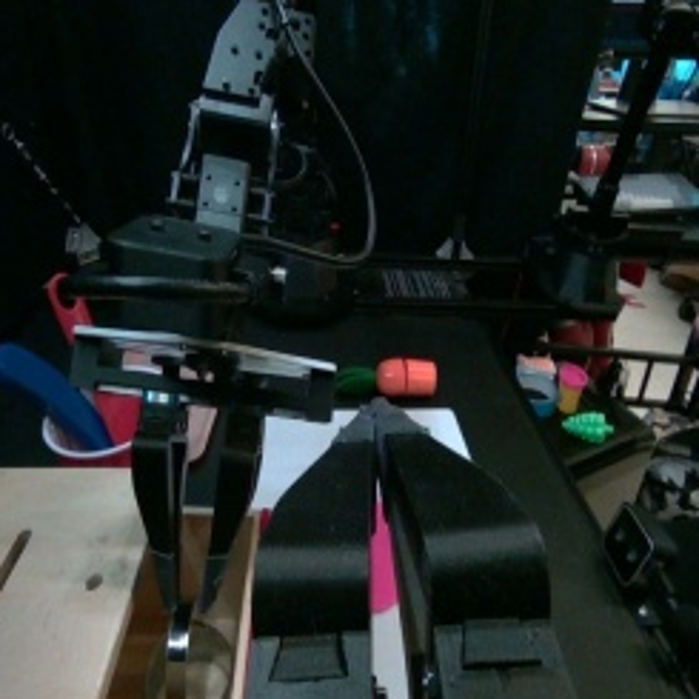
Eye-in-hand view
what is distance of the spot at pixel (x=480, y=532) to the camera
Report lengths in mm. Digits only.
75
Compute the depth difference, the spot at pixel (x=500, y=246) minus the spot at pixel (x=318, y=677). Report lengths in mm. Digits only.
653
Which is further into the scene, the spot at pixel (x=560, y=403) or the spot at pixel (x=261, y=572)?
spot at pixel (x=560, y=403)
